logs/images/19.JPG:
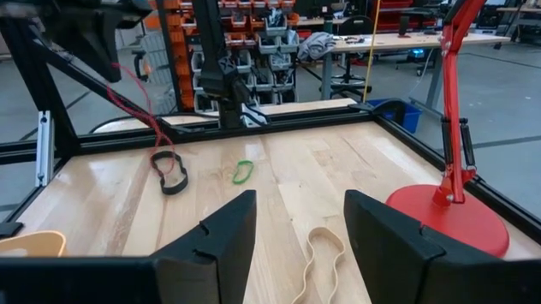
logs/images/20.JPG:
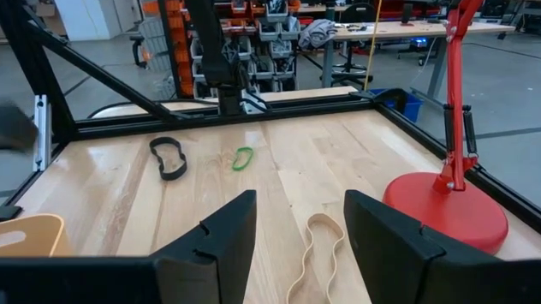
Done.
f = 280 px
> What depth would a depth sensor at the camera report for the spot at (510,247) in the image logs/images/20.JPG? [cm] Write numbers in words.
Thirty-three centimetres.
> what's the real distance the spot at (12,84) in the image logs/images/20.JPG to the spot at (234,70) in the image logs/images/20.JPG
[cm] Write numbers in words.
Four hundred fourteen centimetres.
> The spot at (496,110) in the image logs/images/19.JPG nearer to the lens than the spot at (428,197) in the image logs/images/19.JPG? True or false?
False.
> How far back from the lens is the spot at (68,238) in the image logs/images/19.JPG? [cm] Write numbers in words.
Thirty-nine centimetres.
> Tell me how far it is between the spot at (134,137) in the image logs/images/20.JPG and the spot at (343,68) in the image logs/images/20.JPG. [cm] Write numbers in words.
Three hundred twenty centimetres.
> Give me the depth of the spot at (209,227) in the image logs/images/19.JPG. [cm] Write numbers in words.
Seven centimetres.
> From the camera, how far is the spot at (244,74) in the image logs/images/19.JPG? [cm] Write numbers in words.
Two hundred nineteen centimetres.
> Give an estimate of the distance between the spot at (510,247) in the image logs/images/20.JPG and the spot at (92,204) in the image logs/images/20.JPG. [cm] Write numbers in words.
Fifty-seven centimetres.
